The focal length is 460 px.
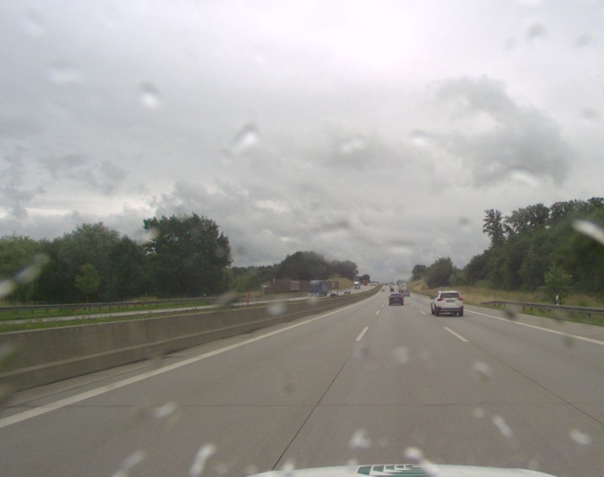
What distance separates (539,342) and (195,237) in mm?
68062

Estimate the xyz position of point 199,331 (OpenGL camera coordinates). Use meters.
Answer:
(-3.11, -2.97, -15.23)

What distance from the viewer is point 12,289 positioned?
198 feet

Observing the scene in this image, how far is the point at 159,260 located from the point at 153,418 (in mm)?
72101

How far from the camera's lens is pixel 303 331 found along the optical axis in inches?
724

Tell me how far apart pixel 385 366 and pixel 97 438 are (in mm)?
5582

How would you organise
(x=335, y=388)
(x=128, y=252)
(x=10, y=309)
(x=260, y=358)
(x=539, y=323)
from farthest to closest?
1. (x=128, y=252)
2. (x=10, y=309)
3. (x=539, y=323)
4. (x=260, y=358)
5. (x=335, y=388)

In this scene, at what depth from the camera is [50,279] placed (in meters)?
67.9

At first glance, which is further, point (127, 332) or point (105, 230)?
point (105, 230)

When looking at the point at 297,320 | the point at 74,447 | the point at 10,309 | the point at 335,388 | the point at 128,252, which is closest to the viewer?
the point at 74,447

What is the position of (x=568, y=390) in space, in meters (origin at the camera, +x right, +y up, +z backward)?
(4.06, -2.27, -6.18)

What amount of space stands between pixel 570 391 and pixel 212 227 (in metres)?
75.4

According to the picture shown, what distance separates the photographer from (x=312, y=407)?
601cm

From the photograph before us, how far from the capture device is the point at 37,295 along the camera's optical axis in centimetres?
6599

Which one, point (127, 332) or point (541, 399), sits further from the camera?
point (127, 332)

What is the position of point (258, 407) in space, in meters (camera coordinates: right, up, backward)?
(-0.56, -2.28, -6.25)

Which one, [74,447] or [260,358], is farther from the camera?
[260,358]

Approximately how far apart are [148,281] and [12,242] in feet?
51.7

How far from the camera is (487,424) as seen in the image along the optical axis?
4.70 metres

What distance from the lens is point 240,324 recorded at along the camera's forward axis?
18978 millimetres

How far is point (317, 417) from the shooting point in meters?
5.53

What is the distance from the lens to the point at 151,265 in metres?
74.3

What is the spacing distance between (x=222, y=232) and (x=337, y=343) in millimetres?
67709
